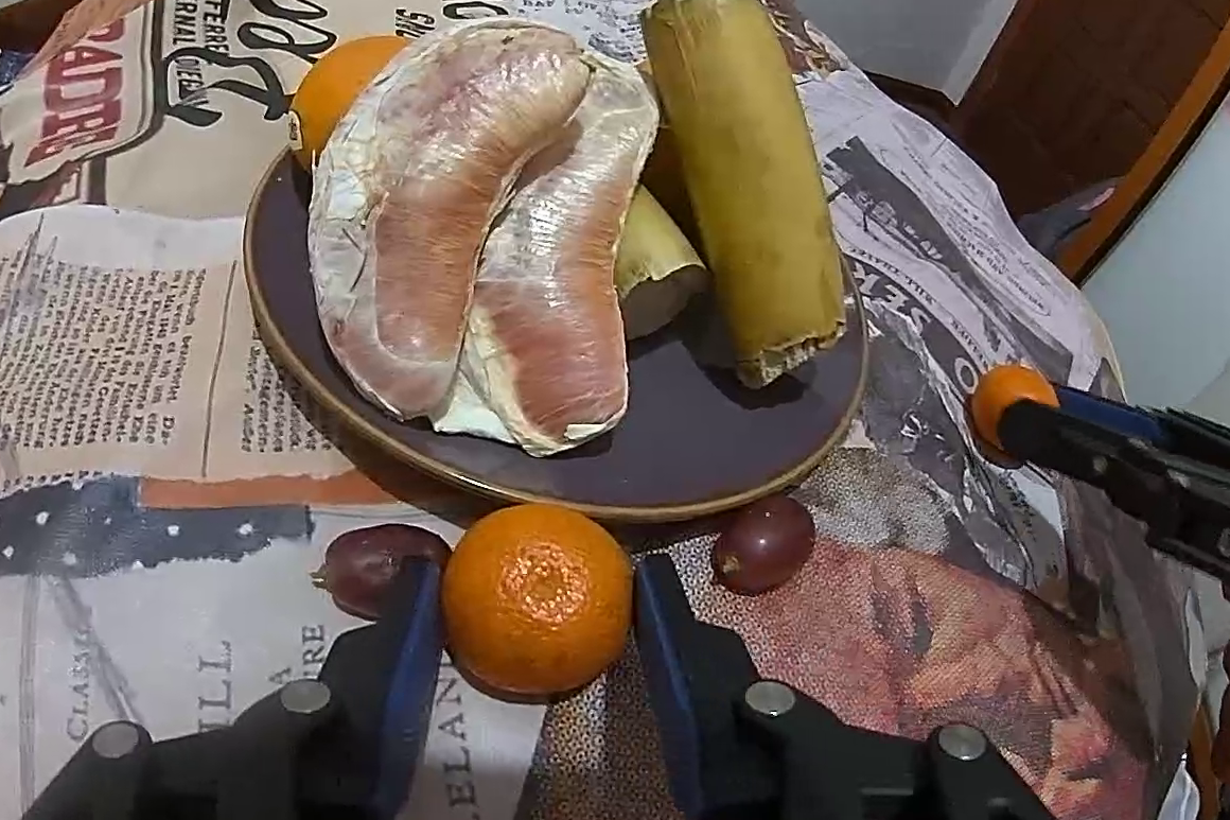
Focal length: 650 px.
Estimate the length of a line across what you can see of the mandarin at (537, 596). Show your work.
Physical size: about 3.6 cm
Edge pixels: (537, 504), (537, 696)
Size in the image = 696 - 504 = 192 px
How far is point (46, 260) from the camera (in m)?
0.15
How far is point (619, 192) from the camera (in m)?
0.16
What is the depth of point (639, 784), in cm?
11.3
